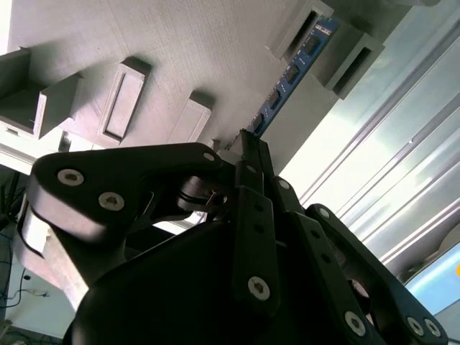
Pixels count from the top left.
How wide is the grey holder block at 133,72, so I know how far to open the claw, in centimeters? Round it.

2 centimeters

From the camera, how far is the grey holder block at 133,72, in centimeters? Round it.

18 centimeters

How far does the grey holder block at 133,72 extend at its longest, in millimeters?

59 millimeters

